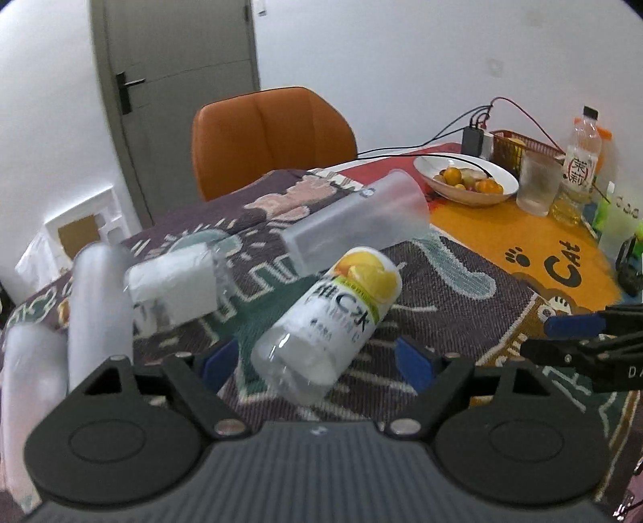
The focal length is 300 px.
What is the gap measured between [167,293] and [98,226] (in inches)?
57.44

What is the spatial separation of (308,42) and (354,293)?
51.29 inches

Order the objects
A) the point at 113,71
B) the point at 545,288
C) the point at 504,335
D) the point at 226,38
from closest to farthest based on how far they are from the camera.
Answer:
the point at 504,335 → the point at 545,288 → the point at 113,71 → the point at 226,38

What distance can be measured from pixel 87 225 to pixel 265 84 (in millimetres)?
1235

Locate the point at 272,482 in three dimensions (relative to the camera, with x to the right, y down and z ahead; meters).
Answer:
(-0.008, 0.038, 0.043)

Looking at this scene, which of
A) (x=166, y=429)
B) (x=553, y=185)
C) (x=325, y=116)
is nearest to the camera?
(x=166, y=429)

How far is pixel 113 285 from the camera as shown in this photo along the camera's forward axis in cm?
23.1

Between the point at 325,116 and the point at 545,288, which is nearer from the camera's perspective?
the point at 545,288

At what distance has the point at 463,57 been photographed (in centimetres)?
60.8

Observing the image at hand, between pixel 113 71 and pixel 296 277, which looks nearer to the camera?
pixel 296 277

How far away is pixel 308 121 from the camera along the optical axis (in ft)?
2.523

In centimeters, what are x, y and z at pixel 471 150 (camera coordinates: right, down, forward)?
(32.5, -24.9, 53.8)

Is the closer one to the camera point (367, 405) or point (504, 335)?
point (367, 405)

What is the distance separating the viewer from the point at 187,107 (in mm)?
1307

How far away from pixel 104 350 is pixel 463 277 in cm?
33.8

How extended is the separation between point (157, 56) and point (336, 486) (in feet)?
5.568

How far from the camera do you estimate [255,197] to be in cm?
47.8

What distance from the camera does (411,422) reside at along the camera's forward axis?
6.0 cm

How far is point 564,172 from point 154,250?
67.7 centimetres

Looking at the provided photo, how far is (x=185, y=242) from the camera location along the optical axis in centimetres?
37.9

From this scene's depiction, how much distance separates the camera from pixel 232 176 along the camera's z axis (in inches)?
26.29

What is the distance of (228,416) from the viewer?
6.3 centimetres

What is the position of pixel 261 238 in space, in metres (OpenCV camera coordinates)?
(-0.072, -0.038, 0.375)
